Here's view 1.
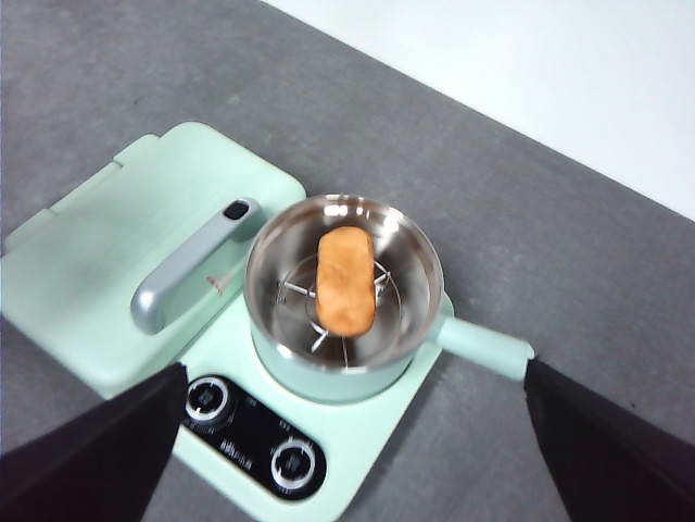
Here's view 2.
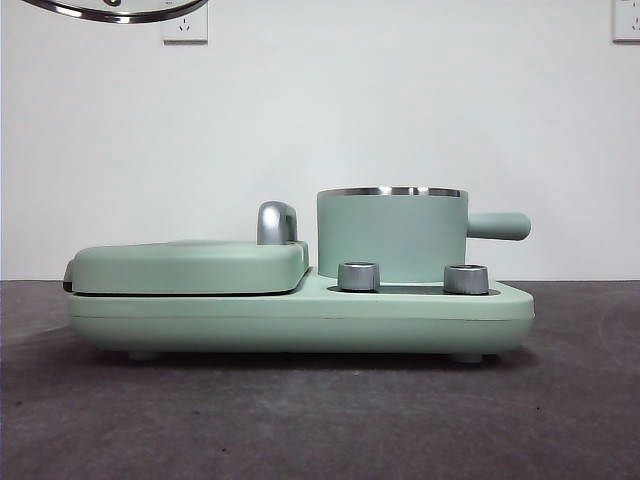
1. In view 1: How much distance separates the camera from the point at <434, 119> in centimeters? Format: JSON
{"value_cm": 69.0}
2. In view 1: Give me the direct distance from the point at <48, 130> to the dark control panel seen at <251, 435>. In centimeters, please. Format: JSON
{"value_cm": 46.6}
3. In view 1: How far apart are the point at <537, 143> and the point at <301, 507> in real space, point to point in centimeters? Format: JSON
{"value_cm": 55.6}
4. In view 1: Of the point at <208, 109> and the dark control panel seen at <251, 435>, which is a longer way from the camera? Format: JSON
{"value": "point at <208, 109>"}
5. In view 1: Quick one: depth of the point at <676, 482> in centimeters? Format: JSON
{"value_cm": 7.2}
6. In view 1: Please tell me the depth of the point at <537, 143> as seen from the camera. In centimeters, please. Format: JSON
{"value_cm": 68.8}
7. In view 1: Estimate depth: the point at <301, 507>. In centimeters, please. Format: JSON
{"value_cm": 36.8}
